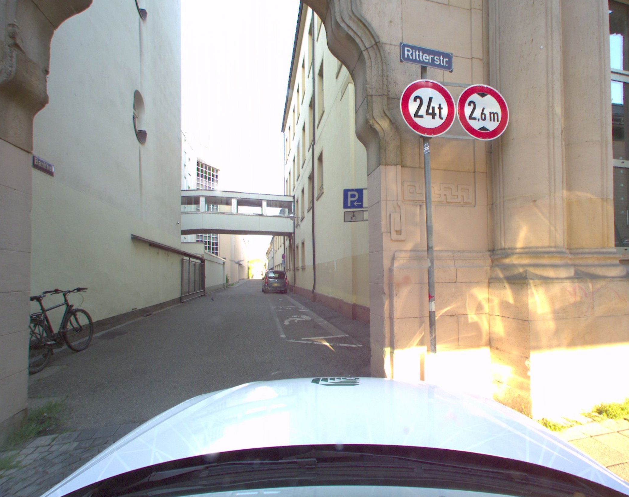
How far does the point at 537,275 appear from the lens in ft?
9.24

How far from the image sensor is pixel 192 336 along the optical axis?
245 inches

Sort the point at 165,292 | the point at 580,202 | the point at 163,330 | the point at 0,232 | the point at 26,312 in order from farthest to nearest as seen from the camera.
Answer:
the point at 165,292 → the point at 163,330 → the point at 580,202 → the point at 26,312 → the point at 0,232

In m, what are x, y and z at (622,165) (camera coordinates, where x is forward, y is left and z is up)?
(4.13, -4.55, 1.20)

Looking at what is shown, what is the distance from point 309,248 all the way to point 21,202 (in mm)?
13190

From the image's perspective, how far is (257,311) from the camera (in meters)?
10.3

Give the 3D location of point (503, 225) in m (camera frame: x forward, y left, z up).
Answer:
(3.13, -2.08, 0.25)

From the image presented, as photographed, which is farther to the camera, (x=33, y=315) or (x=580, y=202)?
(x=580, y=202)

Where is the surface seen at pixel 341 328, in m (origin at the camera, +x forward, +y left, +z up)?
(6.84, -0.66, -1.88)

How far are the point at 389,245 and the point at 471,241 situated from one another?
3.40 ft

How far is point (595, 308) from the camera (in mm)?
2859

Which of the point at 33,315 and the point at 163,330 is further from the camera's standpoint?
the point at 163,330

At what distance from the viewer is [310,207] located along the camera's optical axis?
15094mm

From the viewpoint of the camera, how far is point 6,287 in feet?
8.48

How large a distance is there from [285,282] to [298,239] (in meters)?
4.13

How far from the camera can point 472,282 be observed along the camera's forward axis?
10.5ft

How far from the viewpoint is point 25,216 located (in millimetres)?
2820

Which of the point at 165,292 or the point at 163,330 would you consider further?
the point at 165,292

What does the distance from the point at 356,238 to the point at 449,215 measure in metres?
4.69

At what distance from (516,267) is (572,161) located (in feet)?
4.75

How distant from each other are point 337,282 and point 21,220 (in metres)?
8.01

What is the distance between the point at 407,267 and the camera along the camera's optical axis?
3.05 m

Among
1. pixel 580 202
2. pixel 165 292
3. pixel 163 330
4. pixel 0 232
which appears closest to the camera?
pixel 0 232
